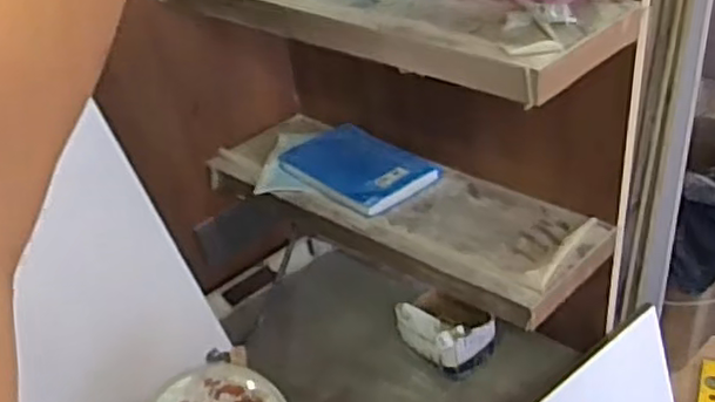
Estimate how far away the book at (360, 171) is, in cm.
111.4
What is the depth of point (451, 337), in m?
1.115
